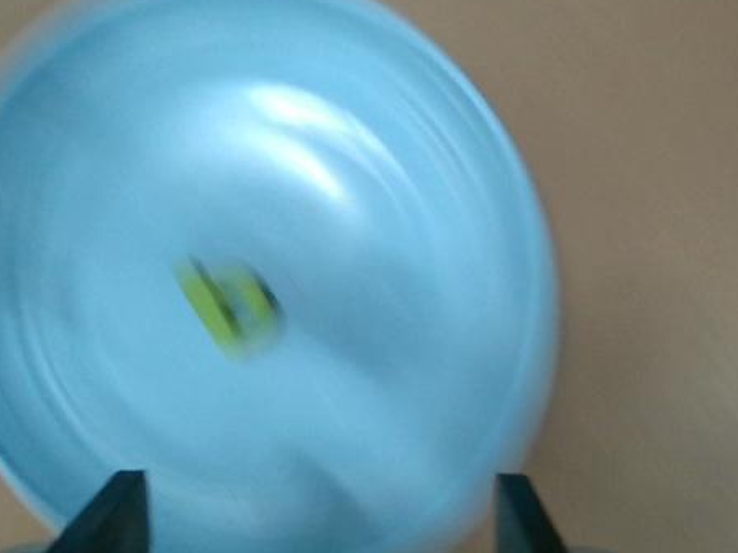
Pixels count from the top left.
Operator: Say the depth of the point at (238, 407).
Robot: about 8.6 in
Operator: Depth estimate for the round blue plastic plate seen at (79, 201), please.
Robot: about 8.4 in
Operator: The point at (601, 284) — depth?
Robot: about 8.1 in
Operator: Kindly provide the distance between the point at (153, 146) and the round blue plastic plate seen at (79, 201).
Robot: about 1.3 in
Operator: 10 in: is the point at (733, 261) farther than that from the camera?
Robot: no
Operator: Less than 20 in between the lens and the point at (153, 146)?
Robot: yes
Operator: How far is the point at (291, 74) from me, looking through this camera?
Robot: about 7.9 in
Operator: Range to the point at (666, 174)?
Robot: about 7.9 in
